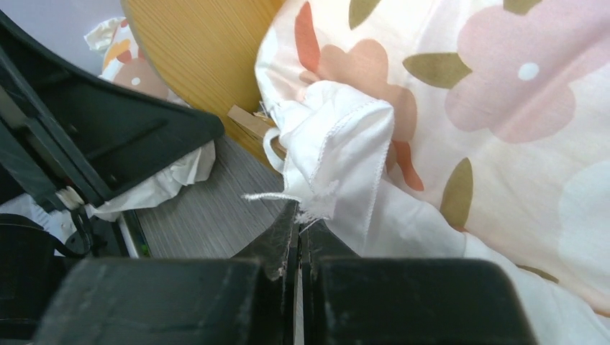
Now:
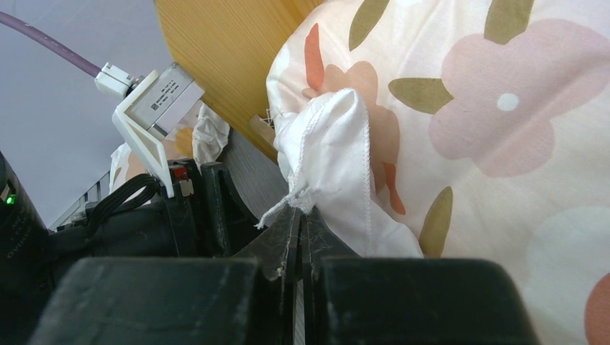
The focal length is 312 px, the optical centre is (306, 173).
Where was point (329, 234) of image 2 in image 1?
on the gripper
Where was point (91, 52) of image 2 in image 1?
out of view
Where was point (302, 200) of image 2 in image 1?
moved
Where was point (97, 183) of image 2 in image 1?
hidden
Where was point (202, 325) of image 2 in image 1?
on the gripper
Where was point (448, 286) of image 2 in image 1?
on the gripper
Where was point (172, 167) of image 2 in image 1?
moved
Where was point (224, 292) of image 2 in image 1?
on the gripper
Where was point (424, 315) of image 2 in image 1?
on the gripper
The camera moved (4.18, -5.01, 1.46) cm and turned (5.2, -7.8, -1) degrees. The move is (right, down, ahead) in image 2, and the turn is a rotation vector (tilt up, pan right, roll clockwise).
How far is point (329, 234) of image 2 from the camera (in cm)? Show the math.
In image 1: it moves with the camera, so can't triangulate
Depth by eye ≈ 10.0 cm
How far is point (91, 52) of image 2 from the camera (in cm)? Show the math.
In image 1: out of view, so can't triangulate
Depth by eye ≈ 40.7 cm
